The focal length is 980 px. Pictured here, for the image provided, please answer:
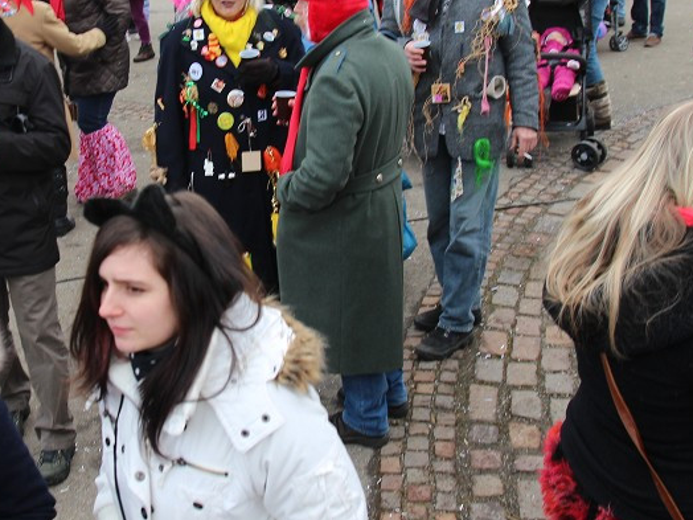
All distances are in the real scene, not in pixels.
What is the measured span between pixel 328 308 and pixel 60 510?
4.37 feet

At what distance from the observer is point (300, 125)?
366 cm

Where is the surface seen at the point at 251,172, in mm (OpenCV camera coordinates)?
(-417, -385, 4279)

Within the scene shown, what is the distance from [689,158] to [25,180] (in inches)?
101

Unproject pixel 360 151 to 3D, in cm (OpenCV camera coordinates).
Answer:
(5, -40, 359)

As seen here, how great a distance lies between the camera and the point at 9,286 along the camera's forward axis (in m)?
4.00

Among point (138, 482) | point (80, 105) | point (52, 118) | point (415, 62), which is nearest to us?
point (138, 482)

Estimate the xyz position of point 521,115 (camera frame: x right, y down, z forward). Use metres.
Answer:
(0.79, -0.66, 4.54)

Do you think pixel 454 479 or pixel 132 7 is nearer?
pixel 454 479

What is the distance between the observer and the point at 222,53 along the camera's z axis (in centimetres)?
416

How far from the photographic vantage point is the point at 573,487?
2511 mm

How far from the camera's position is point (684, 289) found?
206 centimetres

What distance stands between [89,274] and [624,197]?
118 centimetres

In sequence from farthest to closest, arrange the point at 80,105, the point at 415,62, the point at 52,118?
the point at 80,105
the point at 415,62
the point at 52,118

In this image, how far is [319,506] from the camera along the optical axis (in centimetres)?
197

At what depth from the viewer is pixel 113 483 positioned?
7.10 ft

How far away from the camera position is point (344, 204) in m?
3.68

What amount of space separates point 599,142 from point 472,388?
315 cm

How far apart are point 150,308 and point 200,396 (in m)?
0.20

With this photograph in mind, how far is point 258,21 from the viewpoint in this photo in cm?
421

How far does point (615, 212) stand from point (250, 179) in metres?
2.32

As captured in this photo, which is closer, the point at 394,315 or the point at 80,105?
the point at 394,315

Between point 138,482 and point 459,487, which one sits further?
point 459,487
